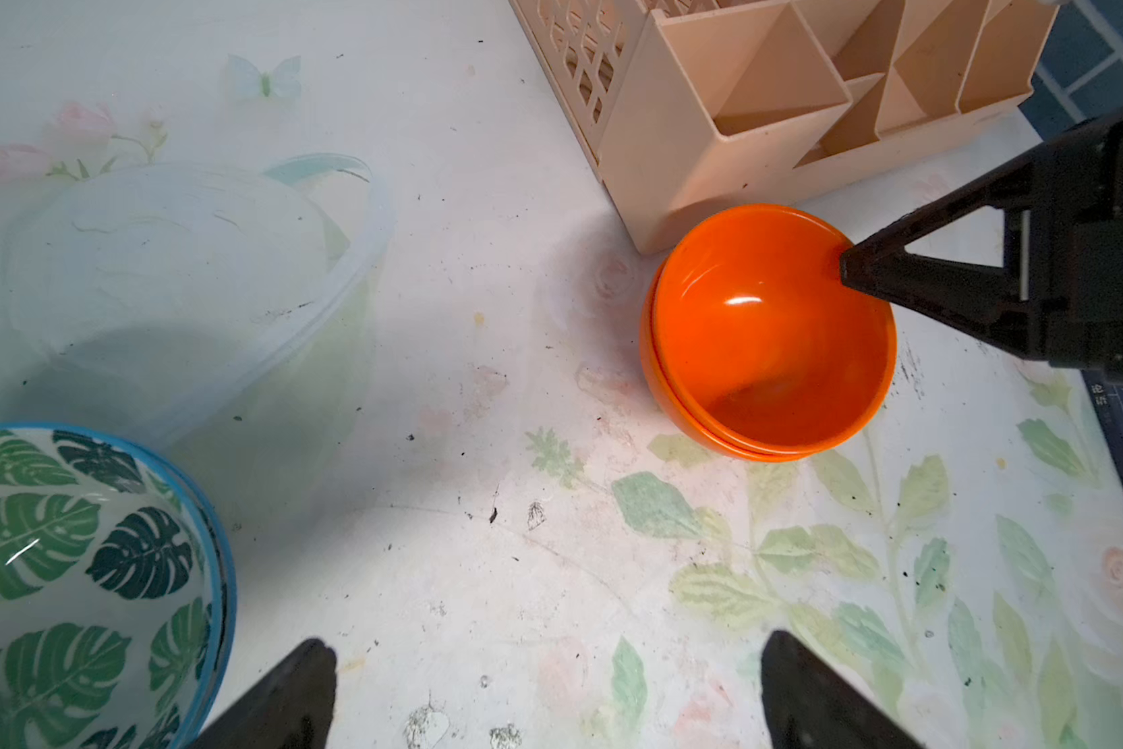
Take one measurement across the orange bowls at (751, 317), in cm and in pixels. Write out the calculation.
True size ≈ 11.2 cm
Edge pixels: (696, 228), (832, 447)
Size in pixels = √((832 − 696)² + (447 − 228)²) = 258 px
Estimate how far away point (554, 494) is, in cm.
23.8
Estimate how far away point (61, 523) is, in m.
0.174
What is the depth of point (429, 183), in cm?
27.2
